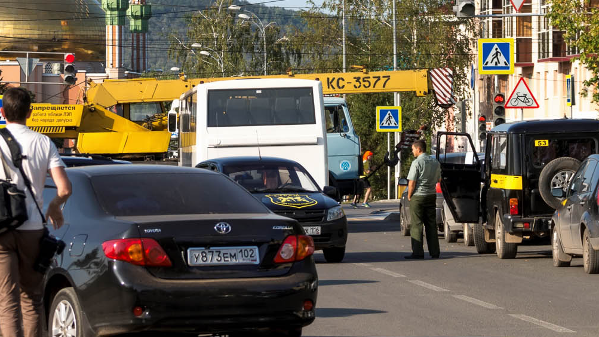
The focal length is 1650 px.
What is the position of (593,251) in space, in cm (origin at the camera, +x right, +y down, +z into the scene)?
(387, 109, 2209)

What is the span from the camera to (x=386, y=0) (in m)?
70.8

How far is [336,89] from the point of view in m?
47.8

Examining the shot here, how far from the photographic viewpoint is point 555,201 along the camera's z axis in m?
24.5

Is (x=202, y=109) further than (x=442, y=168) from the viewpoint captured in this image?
Yes

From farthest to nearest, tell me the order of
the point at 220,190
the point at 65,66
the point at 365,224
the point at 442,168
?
the point at 65,66 > the point at 365,224 > the point at 442,168 > the point at 220,190

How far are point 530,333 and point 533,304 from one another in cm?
314

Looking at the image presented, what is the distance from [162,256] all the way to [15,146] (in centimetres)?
138

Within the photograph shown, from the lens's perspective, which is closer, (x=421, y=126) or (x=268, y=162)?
(x=268, y=162)

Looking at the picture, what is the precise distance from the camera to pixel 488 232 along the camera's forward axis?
28346mm

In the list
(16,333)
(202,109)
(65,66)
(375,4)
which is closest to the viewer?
(16,333)

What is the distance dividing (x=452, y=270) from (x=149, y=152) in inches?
1091

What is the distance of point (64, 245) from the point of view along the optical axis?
11.3m

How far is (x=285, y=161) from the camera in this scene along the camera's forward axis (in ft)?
85.5

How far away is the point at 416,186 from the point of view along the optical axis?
25.5 meters

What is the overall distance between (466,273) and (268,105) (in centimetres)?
1256

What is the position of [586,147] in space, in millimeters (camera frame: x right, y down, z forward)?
(4413, -330, 25718)

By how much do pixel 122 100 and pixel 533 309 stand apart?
35.0 meters

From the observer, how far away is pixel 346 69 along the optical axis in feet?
216

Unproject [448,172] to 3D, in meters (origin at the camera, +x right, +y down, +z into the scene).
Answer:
(2.55, 0.07, 28.47)

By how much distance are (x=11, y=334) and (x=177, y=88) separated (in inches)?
1494

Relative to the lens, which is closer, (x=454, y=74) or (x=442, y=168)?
(x=442, y=168)

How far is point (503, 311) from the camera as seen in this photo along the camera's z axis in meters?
16.6
